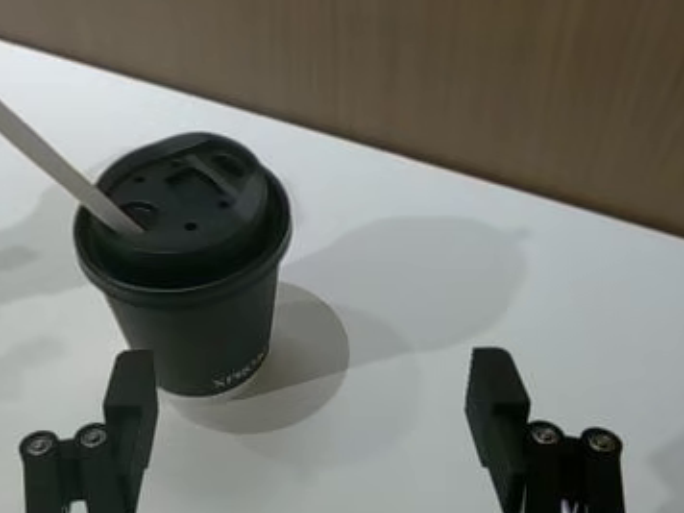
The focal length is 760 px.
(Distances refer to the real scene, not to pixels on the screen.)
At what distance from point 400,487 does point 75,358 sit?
165 mm

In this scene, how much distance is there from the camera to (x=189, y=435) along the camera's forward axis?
0.34 metres

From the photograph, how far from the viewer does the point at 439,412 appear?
1.168 ft

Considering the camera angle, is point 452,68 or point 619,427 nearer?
point 619,427

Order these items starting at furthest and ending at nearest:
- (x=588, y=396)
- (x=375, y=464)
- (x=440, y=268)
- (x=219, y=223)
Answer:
(x=440, y=268) → (x=588, y=396) → (x=375, y=464) → (x=219, y=223)

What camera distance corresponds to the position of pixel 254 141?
0.49 m

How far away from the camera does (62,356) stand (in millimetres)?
364

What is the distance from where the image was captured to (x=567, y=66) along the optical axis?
0.40 metres

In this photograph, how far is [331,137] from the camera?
1.651ft

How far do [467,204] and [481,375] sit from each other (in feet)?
0.98

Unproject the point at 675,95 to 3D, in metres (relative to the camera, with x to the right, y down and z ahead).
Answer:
(0.164, -0.081, 0.389)

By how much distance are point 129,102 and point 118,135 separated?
0.04 metres

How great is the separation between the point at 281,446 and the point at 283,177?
0.19 m

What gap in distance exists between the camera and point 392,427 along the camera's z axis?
0.35 m

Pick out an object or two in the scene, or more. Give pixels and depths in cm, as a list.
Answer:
- cup (191, 275): 27.9 cm

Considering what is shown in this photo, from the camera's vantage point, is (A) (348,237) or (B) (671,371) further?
(A) (348,237)

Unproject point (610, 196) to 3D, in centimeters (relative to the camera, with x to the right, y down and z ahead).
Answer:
(15.1, -3.4, 44.6)

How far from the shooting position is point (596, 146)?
427mm
